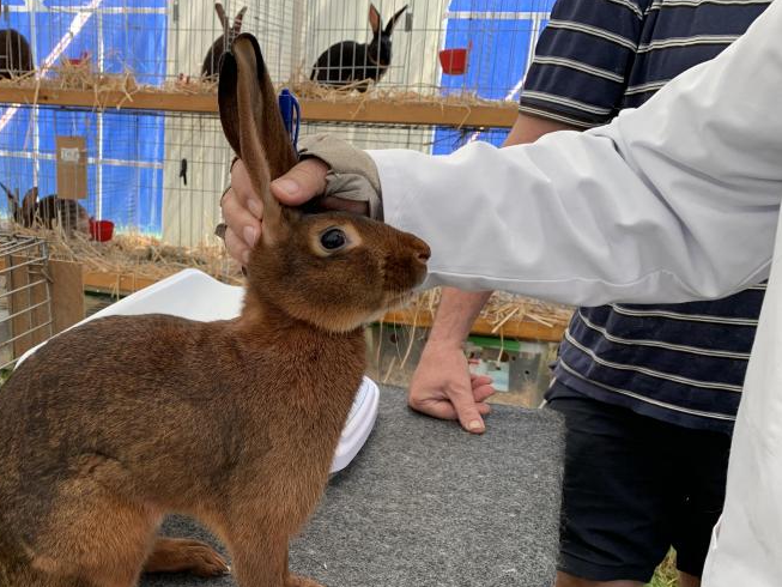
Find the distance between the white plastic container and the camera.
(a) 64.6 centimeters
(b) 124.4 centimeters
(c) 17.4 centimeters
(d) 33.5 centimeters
b
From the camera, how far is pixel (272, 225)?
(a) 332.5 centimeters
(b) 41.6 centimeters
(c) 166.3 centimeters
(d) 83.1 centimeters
d
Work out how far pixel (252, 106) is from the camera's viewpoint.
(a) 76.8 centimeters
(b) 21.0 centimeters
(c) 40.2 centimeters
a
